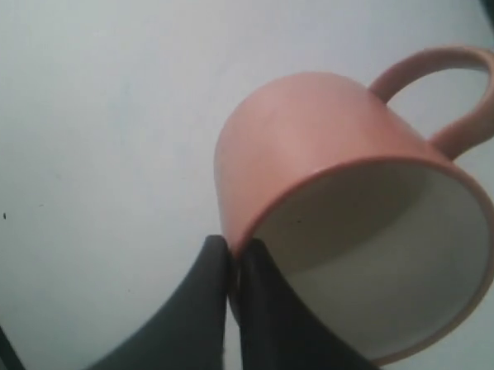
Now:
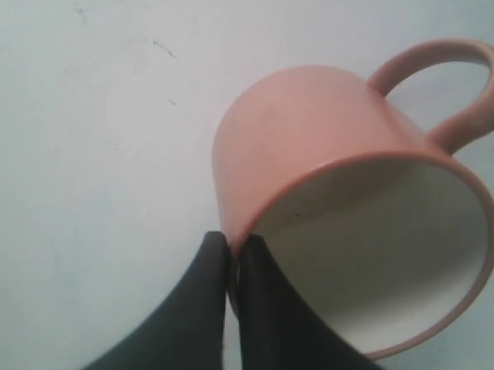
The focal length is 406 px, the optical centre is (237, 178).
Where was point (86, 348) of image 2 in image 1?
[136, 181]
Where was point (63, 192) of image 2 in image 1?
[119, 64]
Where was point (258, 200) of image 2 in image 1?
moved
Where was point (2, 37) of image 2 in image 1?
out of view
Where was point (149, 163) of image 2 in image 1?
[176, 41]
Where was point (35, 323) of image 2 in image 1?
[100, 162]
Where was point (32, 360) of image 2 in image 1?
[97, 193]
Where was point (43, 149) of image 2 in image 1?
[106, 35]
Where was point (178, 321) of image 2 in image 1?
on the gripper
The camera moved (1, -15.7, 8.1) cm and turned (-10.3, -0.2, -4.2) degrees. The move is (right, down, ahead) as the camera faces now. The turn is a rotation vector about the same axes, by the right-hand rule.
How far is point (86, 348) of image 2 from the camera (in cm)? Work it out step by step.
In image 1: (136, 181)
Lens distortion: small
With the camera's turn undone = (136, 181) rotated by (10.3, 0.2, 4.2) degrees = (139, 100)
Disparity in y = 100 - 348 = -248 px
Pixels from centre = 100 - 178 = -78 px
Depth = (focal length * move down - pixels from centre * move ahead) / disparity = (406 * (-15.7) - (-78) * 8.1) / (-248) = (-6374.2 - (-631.8)) / (-248) = -5742.4 / (-248) = 23.2 cm
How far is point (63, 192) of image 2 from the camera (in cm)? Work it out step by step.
In image 1: (119, 64)
Lens distortion: small
With the camera's turn undone = (119, 64) rotated by (10.3, 0.2, 4.2) degrees = (124, -29)
Disparity in y = -29 - 192 = -221 px
Pixels from centre = -29 - 178 = -207 px
Depth = (focal length * move down - pixels from centre * move ahead) / disparity = (406 * (-15.7) - (-207) * 8.1) / (-221) = (-6374.2 - (-1676.7)) / (-221) = -4697.5 / (-221) = 21.3 cm
